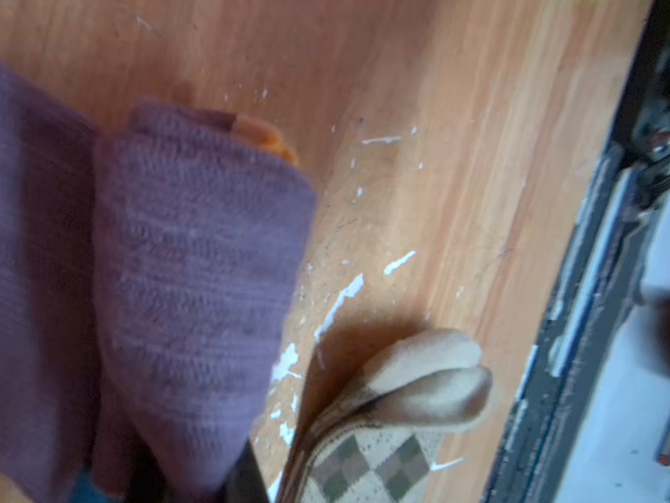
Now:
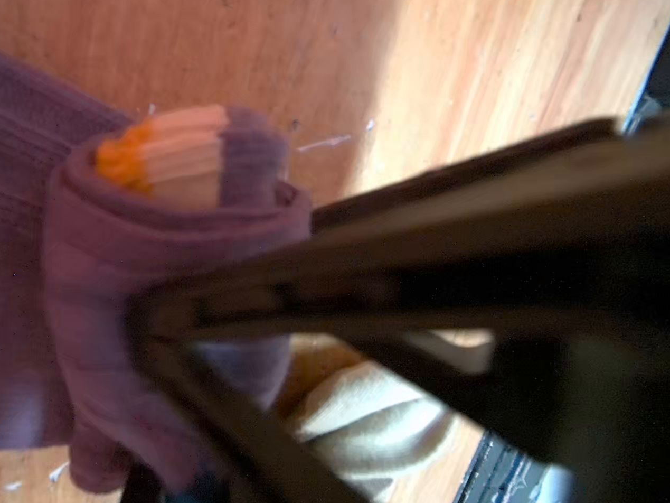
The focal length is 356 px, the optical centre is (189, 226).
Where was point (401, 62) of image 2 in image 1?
[436, 84]
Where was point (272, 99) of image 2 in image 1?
[347, 99]
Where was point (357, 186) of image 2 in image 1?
[403, 180]
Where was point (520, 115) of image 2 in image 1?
[522, 140]
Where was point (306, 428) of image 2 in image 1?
[369, 386]
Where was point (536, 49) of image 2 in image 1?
[531, 89]
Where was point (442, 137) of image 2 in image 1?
[466, 149]
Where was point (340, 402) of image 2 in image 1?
[400, 361]
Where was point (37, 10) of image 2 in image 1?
[200, 8]
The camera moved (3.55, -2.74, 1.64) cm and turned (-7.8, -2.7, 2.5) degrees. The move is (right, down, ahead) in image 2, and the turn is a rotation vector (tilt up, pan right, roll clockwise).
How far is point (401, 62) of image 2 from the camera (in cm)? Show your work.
In image 1: (436, 84)
Lens distortion: small, but non-square pixels can throw off triangulation
Depth by eye ≈ 11.1 cm
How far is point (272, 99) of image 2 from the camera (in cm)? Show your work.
In image 1: (347, 99)
Lens distortion: small, but non-square pixels can throw off triangulation
Depth by eye ≈ 9.8 cm
